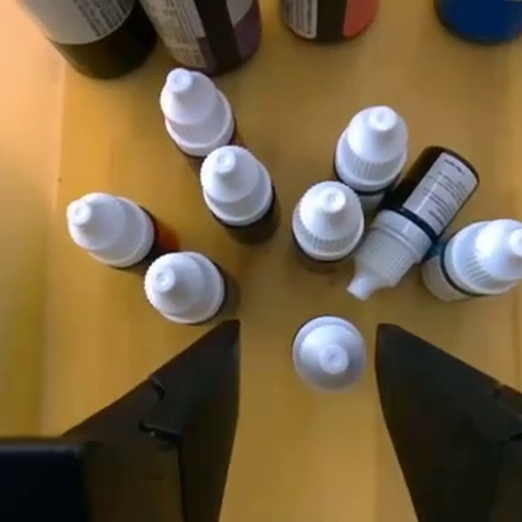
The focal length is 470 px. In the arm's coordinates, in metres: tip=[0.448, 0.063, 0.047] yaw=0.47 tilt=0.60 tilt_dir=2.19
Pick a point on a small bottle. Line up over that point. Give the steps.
Small bottle: pixel (421, 208)
Spot straight below the gripper: (318, 347)
Gap right in the image ~ 0.029 m
Gap up in the image ~ 0.038 m
Image right, in the arm's axes = (cos(yaw), sin(yaw)) = (cos(0.47), sin(0.47)) = (0.892, 0.453)
Image up, in the arm's axes = (-sin(yaw), cos(yaw)) = (-0.453, 0.892)
Move = gap right * image right + gap up * image up = 0.029 * (0.892, 0.453) + 0.038 * (-0.453, 0.892) = (0.009, 0.047) m
Goal = tip + move = (0.448, 0.063) + (0.009, 0.047) = (0.457, 0.110) m
Length of the move = sqrt(0.009**2 + 0.047**2) = 0.048 m
Lined up to begin with (within 0.02 m)? 0.048 >= 0.02, so no
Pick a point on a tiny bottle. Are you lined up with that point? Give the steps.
Tiny bottle: pixel (485, 260)
Spot straight below the gripper: (318, 347)
Gap right in the image ~ 0.039 m
Gap up in the image ~ 0.019 m
Image right, in the arm's axes = (cos(yaw), sin(yaw)) = (cos(0.47), sin(0.47)) = (0.892, 0.453)
Image up, in the arm's axes = (-sin(yaw), cos(yaw)) = (-0.453, 0.892)
Move = gap right * image right + gap up * image up = 0.039 * (0.892, 0.453) + 0.019 * (-0.453, 0.892) = (0.026, 0.035) m
Goal = tip + move = (0.448, 0.063) + (0.026, 0.035) = (0.474, 0.098) m
Length of the move = sqrt(0.026**2 + 0.035**2) = 0.044 m
Lined up (within 0.02 m)? 0.044 >= 0.02, so no
